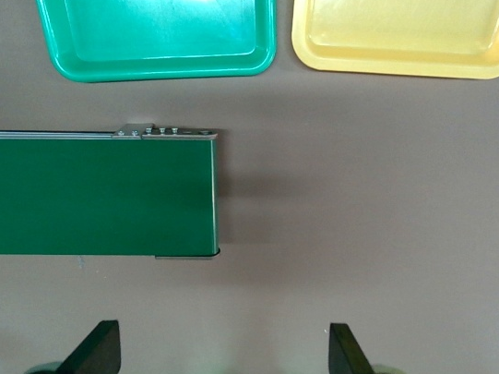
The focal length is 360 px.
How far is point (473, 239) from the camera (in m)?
0.528
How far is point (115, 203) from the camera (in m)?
0.420
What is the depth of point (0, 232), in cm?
43.2
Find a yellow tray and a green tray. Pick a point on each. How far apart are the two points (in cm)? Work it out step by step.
Yellow tray: pixel (415, 26), depth ≈ 40.7 cm
Green tray: pixel (152, 26), depth ≈ 40.4 cm
Offset in the image plane ≈ 30.1 cm
Depth offset = 40.7 − 40.4 = 0.3 cm
Distance = √(offset in the image plane² + depth offset²) = √(30.1² + 0.3²) = 30.1 cm
